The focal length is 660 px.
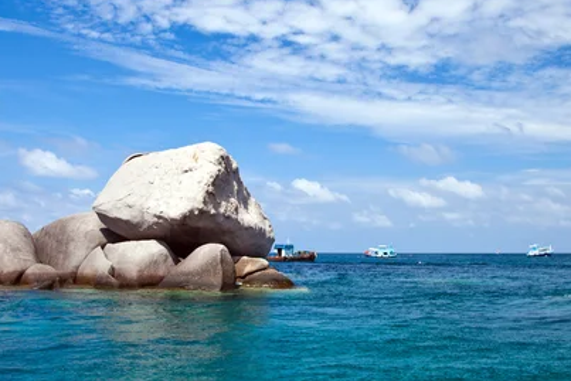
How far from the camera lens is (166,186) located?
33.1m

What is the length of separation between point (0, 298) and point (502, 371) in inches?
845

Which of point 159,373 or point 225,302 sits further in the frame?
point 225,302

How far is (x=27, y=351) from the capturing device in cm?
1593

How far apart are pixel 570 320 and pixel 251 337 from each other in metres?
11.8

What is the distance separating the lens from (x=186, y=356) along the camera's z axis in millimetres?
15555

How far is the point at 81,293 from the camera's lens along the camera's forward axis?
3007cm

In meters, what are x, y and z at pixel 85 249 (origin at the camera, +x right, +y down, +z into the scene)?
(-10.46, 3.13, 34.46)

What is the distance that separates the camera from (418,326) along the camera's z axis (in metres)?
21.8

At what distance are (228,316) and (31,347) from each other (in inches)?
311

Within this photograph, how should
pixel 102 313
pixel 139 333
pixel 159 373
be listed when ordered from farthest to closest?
1. pixel 102 313
2. pixel 139 333
3. pixel 159 373

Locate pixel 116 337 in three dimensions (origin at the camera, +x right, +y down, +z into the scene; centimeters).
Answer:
(-462, 404, 1794)

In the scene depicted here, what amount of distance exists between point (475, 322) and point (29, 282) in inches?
842

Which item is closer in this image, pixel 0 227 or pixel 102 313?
pixel 102 313

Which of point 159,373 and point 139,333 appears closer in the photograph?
point 159,373

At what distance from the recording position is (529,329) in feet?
69.2

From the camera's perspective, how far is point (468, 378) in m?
13.3

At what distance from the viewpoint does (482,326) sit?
71.8 feet

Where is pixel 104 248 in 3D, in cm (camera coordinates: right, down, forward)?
(-938, 301, 3403)

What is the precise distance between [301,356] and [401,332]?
547 cm

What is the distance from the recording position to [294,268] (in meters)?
78.3

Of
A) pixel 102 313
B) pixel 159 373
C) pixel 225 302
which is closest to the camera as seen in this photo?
pixel 159 373

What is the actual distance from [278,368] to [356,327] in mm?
7419
